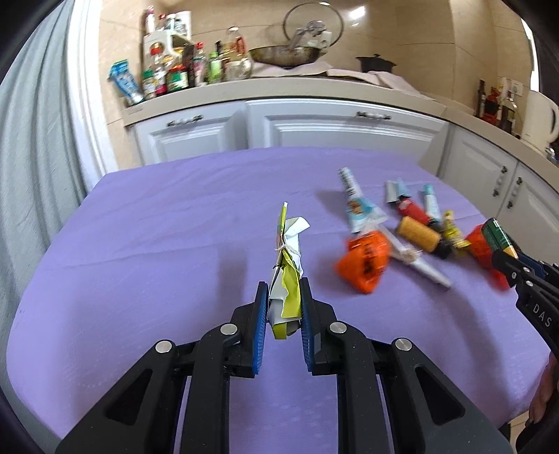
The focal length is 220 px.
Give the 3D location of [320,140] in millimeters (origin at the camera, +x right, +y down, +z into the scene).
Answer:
(121, -293, 617)

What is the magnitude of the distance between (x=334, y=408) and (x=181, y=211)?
28.3 cm

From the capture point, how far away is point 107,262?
0.20 meters

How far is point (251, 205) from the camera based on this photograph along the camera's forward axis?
0.28 m

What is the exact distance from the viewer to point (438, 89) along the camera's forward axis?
0.66 metres

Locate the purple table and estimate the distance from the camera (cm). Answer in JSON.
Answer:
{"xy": [157, 227], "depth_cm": 24.7}

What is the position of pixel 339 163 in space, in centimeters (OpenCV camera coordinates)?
(10.9, -13.5, 38.4)

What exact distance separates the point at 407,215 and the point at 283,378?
0.23 metres

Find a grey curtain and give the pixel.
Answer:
[31,147]

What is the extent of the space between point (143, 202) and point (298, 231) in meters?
0.29

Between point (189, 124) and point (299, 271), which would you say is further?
point (189, 124)

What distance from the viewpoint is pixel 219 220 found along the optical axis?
0.831ft

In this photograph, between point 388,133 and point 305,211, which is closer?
point 305,211

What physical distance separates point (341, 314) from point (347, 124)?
2.021ft

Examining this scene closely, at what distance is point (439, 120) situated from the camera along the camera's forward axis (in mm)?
574

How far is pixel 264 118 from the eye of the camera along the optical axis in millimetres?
555

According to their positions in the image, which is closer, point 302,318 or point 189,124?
point 302,318

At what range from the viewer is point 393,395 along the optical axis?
0.05 metres

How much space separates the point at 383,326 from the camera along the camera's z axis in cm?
14.4
